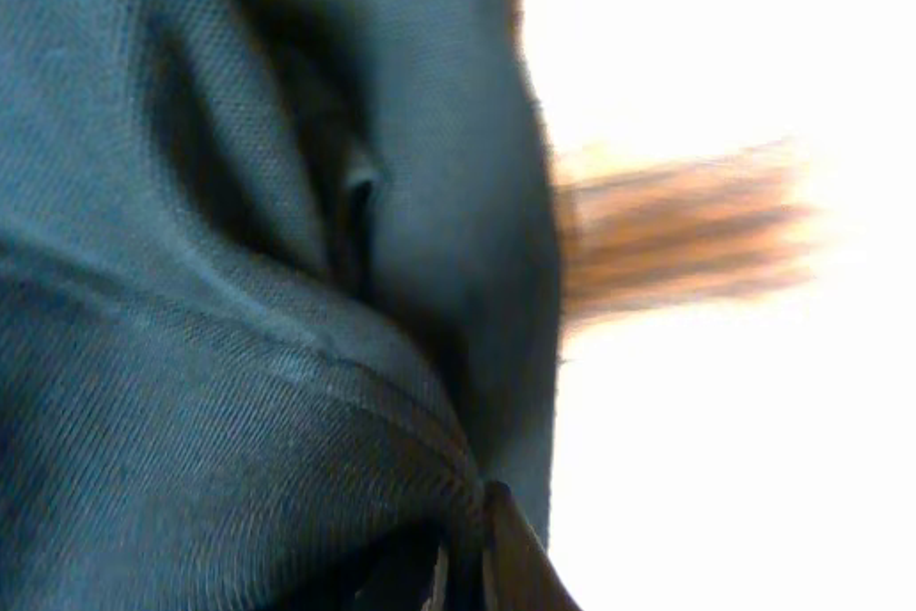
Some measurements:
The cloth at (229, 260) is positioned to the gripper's left.
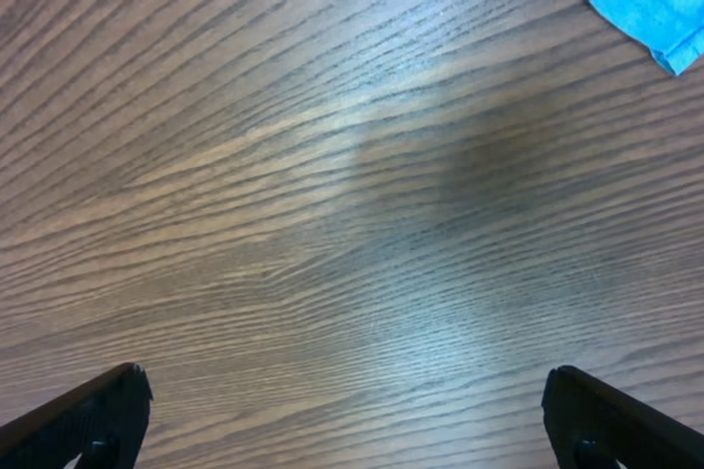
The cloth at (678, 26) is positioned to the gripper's right.
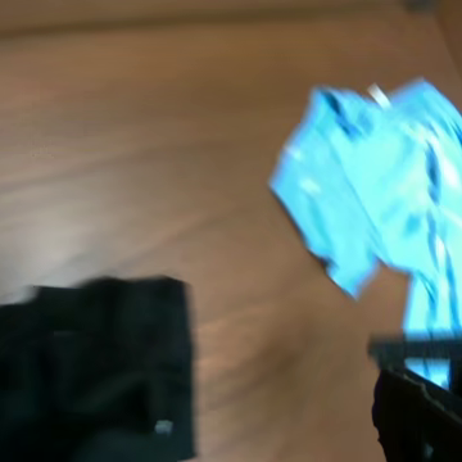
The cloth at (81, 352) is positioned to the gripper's left.
